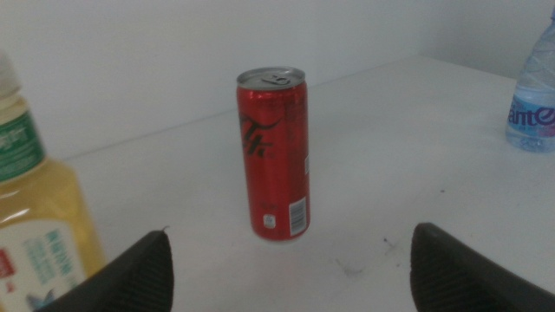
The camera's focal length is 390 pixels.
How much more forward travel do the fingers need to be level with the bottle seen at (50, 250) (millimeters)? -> 80
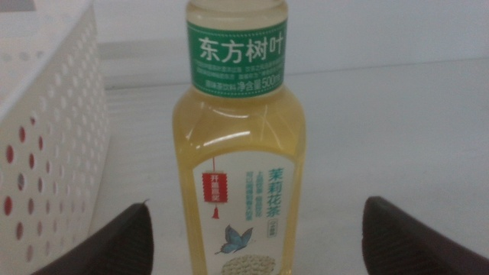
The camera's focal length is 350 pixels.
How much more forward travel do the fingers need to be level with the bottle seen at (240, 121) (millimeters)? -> 35
